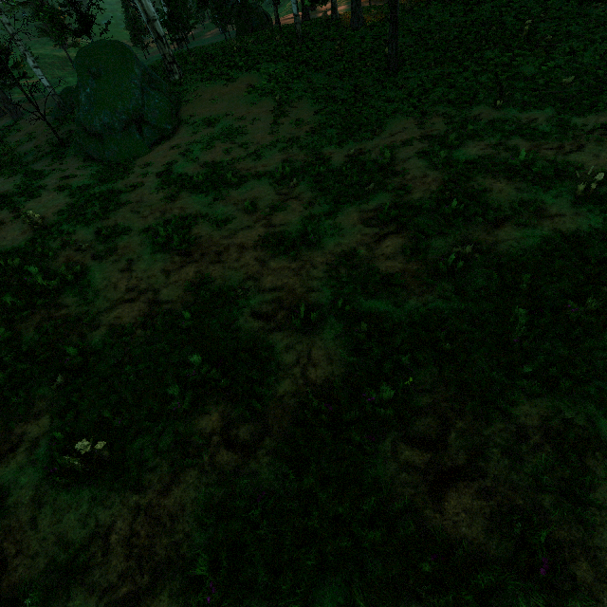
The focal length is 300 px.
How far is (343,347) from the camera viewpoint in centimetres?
621

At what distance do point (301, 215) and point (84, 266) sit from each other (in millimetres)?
7227

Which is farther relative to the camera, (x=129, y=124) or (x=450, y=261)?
(x=129, y=124)

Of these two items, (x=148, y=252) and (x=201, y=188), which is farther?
(x=201, y=188)

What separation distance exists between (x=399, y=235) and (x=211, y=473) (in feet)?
23.1

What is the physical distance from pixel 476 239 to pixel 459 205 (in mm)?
1393

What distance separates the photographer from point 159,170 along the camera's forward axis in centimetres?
1545

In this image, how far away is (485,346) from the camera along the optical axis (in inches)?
222

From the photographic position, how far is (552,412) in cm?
466

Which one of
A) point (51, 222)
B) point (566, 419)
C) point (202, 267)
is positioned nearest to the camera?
point (566, 419)

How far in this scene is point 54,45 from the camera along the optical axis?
42.9 metres

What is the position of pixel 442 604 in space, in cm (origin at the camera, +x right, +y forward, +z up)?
(157, 344, -341)

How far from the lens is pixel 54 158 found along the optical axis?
19.5m

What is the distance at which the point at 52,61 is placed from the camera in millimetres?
44312

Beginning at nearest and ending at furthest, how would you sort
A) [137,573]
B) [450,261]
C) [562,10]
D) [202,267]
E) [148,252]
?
[137,573] < [450,261] < [202,267] < [148,252] < [562,10]

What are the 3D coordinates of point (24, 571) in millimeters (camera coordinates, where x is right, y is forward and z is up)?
(-4062, 4414, -3897)

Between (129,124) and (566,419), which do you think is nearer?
(566,419)

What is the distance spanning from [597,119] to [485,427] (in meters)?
13.1

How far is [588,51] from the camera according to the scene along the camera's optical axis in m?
13.6

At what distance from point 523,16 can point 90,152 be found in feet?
83.4

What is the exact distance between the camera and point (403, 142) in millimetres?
12383

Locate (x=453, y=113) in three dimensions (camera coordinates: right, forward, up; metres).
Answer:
(6.67, 13.47, 8.44)

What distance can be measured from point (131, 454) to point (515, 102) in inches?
711
